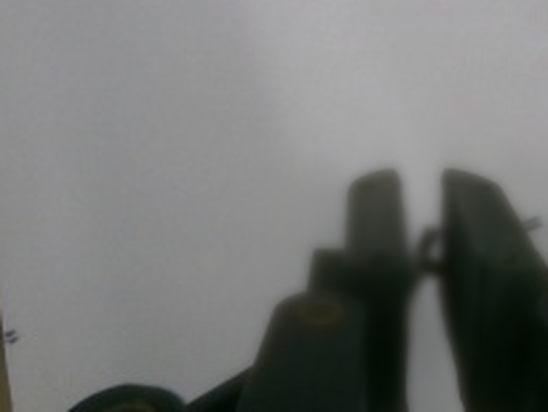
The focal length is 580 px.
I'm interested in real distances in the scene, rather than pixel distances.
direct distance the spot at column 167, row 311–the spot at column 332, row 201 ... 4.1 cm
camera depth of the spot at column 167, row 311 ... 12.6 cm
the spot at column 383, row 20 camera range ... 13.9 cm
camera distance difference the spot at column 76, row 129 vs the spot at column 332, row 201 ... 2.3 cm
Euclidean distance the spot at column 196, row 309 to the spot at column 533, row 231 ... 7.6 cm
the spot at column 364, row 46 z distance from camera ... 13.9 cm
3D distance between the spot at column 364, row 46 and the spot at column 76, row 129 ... 7.4 cm
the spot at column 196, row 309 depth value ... 12.4 cm
